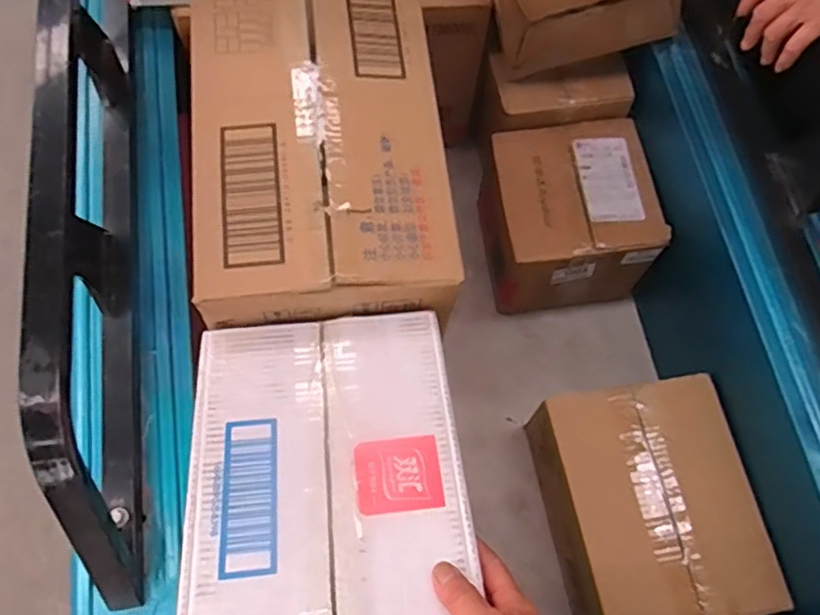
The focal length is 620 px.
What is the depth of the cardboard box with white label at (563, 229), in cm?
89.2
